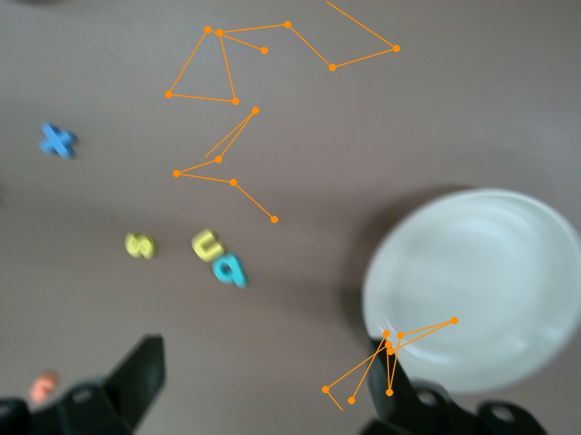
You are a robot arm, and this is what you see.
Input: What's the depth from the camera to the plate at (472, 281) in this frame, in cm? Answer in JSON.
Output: {"estimate_cm": 33.4}
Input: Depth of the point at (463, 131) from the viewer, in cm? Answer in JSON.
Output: {"estimate_cm": 30.4}
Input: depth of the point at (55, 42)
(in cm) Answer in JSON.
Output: {"estimate_cm": 29.6}
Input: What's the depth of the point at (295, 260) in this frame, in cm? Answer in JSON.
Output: {"estimate_cm": 33.7}
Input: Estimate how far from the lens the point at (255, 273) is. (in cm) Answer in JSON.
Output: {"estimate_cm": 34.1}
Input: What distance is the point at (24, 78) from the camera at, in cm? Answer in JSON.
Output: {"estimate_cm": 30.3}
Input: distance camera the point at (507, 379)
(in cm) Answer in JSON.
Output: {"estimate_cm": 33.7}
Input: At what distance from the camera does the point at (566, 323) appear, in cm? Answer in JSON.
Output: {"estimate_cm": 32.2}
